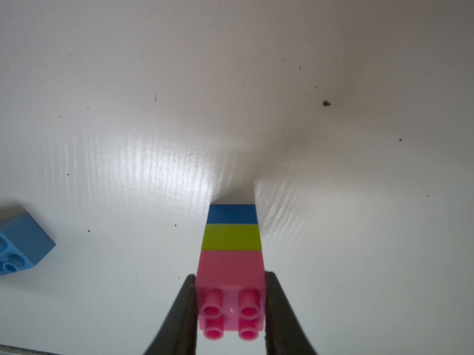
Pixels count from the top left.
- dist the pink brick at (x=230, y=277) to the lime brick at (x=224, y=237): 1 inch
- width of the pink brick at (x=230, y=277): 1 inch
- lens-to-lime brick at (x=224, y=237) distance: 4 inches
